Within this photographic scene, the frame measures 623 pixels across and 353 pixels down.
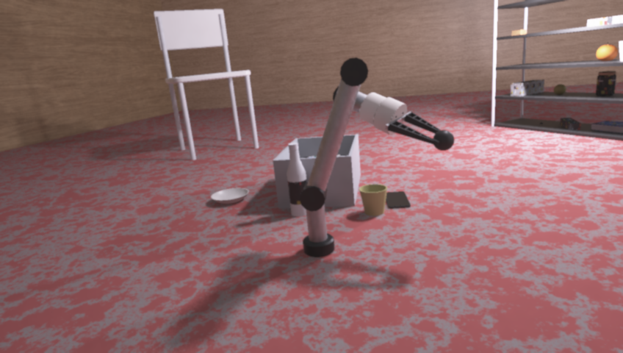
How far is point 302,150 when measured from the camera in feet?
5.58

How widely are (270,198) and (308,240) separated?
49.6 centimetres

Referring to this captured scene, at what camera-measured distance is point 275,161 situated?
134.1 cm

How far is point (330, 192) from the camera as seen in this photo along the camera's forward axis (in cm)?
134.0

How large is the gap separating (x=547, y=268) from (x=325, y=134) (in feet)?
1.84

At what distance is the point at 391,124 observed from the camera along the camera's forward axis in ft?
3.10

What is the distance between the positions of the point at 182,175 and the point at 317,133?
1076 mm

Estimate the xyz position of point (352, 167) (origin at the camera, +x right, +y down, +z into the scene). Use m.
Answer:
(0.132, -0.030, 1.311)

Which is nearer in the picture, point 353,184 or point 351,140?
point 353,184

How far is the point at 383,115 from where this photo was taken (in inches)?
38.07

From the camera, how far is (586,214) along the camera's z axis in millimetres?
1106

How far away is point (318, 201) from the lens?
0.97 m

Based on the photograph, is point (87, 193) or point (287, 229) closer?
point (287, 229)

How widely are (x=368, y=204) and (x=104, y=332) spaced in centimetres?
75.7

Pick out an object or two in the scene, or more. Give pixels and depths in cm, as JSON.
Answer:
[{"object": "ball", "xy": [444, 140], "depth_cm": 91.0}, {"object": "bottle", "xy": [295, 180], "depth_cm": 126.5}, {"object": "bowl", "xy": [230, 195], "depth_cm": 156.2}, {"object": "cup", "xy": [373, 199], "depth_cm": 121.7}]

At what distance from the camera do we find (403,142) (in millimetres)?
2229

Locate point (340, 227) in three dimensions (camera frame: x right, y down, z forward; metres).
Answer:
(0.084, 0.149, 1.180)
